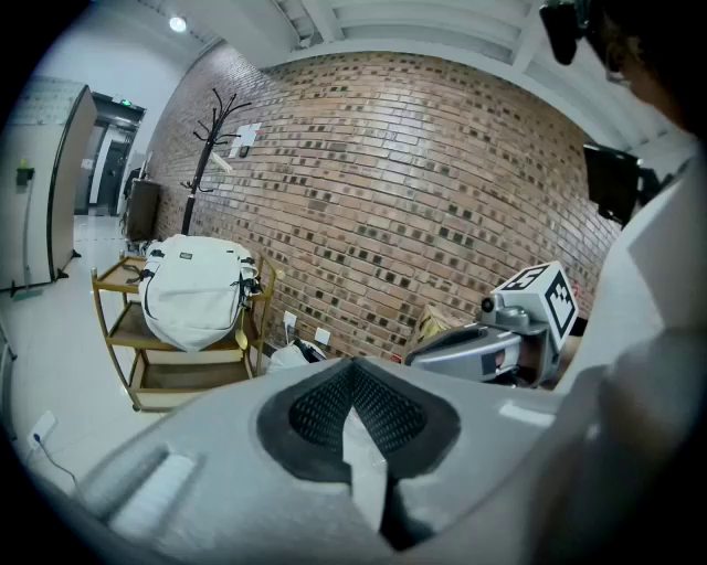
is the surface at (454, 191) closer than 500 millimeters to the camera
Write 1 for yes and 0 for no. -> 0
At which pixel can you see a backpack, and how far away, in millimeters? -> (197, 290), 388 millimeters
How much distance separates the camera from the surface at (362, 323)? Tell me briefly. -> From the viewpoint of this photo, the surface at (362, 323) is 896 millimeters away.
